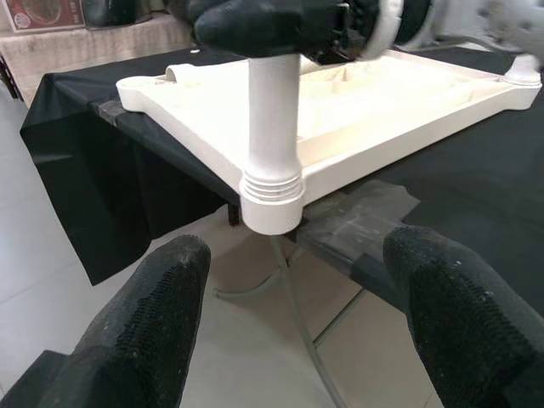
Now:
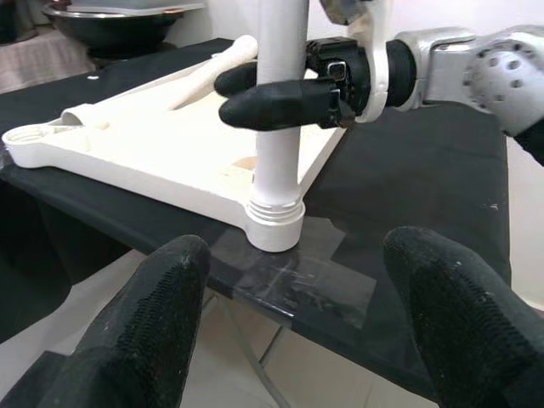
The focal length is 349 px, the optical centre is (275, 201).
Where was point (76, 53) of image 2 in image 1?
[181, 35]
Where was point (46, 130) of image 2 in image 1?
[149, 82]
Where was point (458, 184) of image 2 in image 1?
out of view
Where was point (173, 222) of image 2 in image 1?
hidden
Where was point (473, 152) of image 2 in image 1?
out of view
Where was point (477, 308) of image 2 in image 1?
on the gripper
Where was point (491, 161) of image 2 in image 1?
out of view
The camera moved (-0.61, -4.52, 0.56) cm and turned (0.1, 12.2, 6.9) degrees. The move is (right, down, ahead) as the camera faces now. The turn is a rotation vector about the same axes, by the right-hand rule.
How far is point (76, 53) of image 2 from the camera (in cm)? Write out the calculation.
Same point in image 1: (181, 35)
Lens distortion: small
Corrected for the turn = (181, 35) rotated by (-0.1, -12.2, -6.9) degrees = (73, 39)
Disparity in y = 39 - 53 = -14 px
Pixels from centre = 39 - 201 = -162 px
Depth = (focal length * move down - pixels from centre * move ahead) / disparity = (349 * (-4.52) - (-162) * 0.56) / (-14) = (-1577.48 - (-90.72)) / (-14) = -1486.76 / (-14) = 106.2 cm
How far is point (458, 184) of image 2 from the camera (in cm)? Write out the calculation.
Same point in image 1: out of view, so can't triangulate
Depth ~ 43.5 cm
